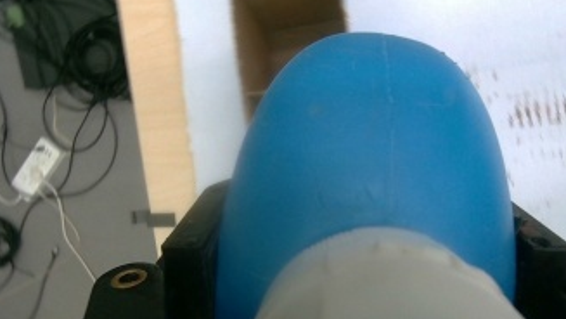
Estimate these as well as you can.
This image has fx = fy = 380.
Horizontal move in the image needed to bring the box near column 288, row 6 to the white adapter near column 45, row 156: left.
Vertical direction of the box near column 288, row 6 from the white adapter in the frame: up
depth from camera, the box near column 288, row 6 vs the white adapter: closer
